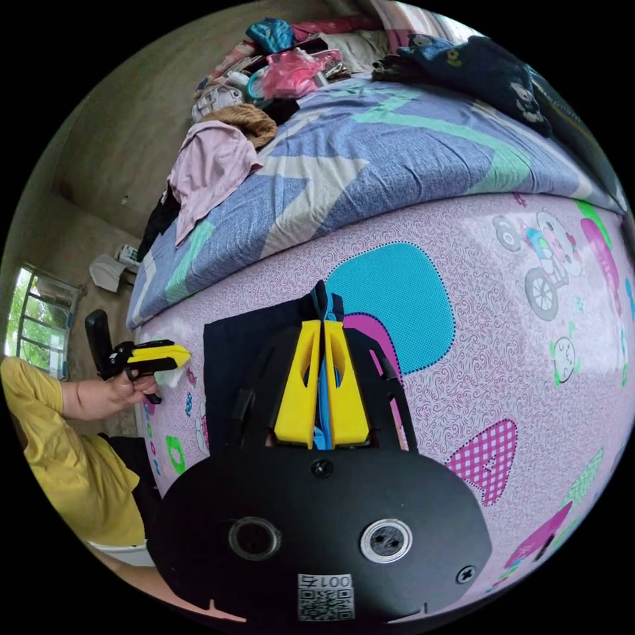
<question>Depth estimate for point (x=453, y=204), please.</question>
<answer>17.4 centimetres</answer>
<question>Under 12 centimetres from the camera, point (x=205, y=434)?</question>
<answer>no</answer>
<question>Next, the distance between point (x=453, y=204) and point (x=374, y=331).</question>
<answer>20.3 centimetres</answer>
